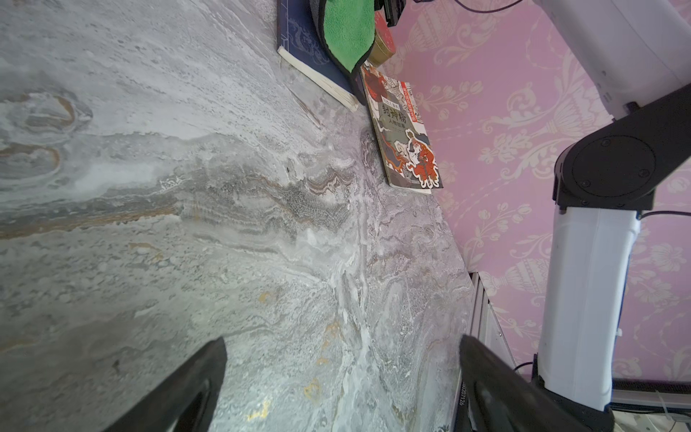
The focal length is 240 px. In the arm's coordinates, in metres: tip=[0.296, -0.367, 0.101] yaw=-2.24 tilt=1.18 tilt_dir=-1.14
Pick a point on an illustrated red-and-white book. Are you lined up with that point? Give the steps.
Illustrated red-and-white book: pixel (405, 138)
Going straight down, the gripper lands at: (234, 351)
Offset right in the image ≈ 0.250 m
Offset up in the image ≈ 0.332 m
Image right, in the arm's axes = (cos(yaw), sin(yaw)) = (cos(-2.24), sin(-2.24)) = (-0.620, -0.784)
Image up, in the arm's axes = (-sin(yaw), cos(yaw)) = (0.784, -0.620)
Move = offset right * image right + offset up * image up = 0.250 * (-0.620, -0.784) + 0.332 * (0.784, -0.620) = (0.105, -0.402) m
Goal = tip + move = (0.296, -0.367) + (0.105, -0.402) = (0.401, -0.769) m
Length of the move = sqrt(0.105^2 + (-0.402)^2) = 0.415 m
Lined up (within 0.02 m)? 0.415 >= 0.02, so no
